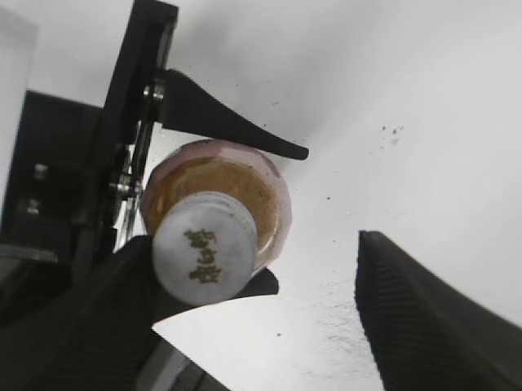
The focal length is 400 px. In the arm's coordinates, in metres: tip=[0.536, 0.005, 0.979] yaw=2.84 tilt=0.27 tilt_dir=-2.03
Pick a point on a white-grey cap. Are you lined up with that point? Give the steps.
White-grey cap: pixel (205, 257)
Spot straight below the gripper: (259, 264)
Gap right in the image ≈ -0.016 m
Gap up in the image ≈ 0.003 m
Image right, in the arm's axes = (cos(yaw), sin(yaw)) = (cos(2.84), sin(2.84)) = (-0.955, 0.297)
Image up, in the arm's axes = (-sin(yaw), cos(yaw)) = (-0.297, -0.955)
Move = gap right × image right + gap up × image up = -0.016 × (-0.955, 0.297) + 0.003 × (-0.297, -0.955) = (0.014, -0.008) m
Goal = tip + move = (0.536, 0.005) + (0.014, -0.008) = (0.550, -0.003) m
Distance to move = √(0.014² + (-0.008)²) = 0.016 m
Lined up (within 0.02 m)? 0.016 < 0.02, so yes
